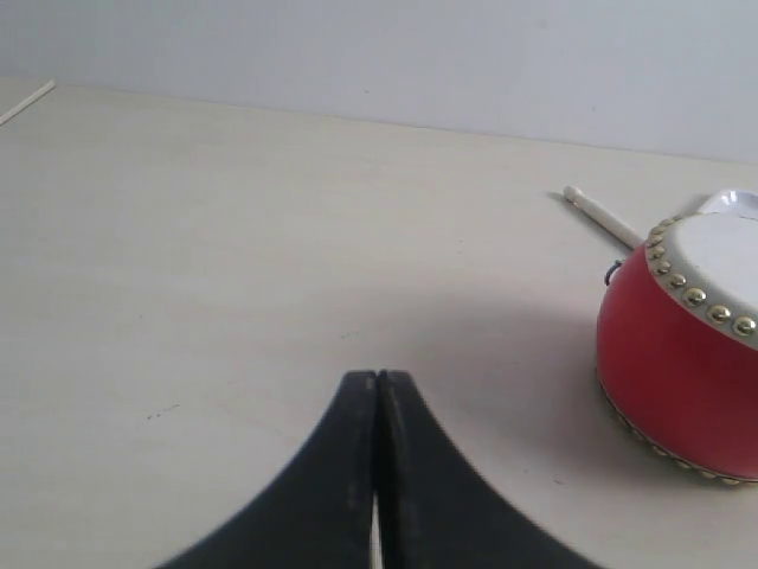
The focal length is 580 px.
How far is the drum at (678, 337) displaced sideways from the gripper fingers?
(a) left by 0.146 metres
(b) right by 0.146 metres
(b) right by 0.146 metres
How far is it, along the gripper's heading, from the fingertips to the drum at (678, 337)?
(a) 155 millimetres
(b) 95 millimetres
(a) 155 millimetres
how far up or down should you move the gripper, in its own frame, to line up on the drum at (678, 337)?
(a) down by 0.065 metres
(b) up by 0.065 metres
(a) down by 0.065 metres
